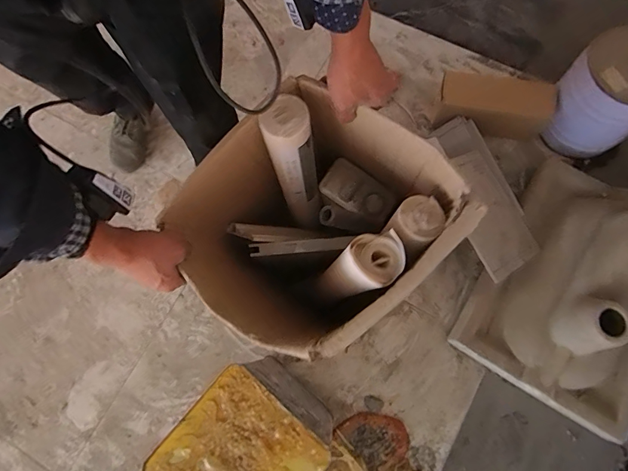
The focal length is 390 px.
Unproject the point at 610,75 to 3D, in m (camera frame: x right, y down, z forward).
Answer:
(0.665, -0.358, 0.852)

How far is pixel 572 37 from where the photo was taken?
1.106 m

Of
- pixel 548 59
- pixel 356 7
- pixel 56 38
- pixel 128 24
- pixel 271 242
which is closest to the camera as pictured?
pixel 356 7

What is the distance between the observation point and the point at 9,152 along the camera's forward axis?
343mm

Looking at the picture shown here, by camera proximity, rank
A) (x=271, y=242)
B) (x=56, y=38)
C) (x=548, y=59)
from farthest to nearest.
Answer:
1. (x=548, y=59)
2. (x=271, y=242)
3. (x=56, y=38)

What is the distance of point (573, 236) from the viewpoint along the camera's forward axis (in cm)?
87.6

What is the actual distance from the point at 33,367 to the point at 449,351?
104.8 cm

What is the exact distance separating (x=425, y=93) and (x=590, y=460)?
101.8 centimetres

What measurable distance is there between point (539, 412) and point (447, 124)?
0.758 metres

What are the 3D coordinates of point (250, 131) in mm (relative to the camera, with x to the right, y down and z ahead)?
(-89, -147, 550)

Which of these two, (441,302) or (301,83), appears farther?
(441,302)

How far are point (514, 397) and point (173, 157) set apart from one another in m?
1.117

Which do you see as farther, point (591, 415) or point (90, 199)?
point (591, 415)

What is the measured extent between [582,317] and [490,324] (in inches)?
7.89

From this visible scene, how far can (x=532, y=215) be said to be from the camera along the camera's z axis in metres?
0.968

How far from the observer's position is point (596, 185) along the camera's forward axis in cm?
96.0

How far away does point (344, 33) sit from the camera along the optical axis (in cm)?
42.7

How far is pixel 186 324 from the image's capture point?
101.1 centimetres

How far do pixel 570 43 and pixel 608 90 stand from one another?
34.2 cm

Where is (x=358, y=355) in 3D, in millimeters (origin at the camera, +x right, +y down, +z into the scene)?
(112, 301, 968)

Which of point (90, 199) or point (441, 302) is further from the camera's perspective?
point (441, 302)

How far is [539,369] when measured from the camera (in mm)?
861

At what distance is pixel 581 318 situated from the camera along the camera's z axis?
2.586 ft
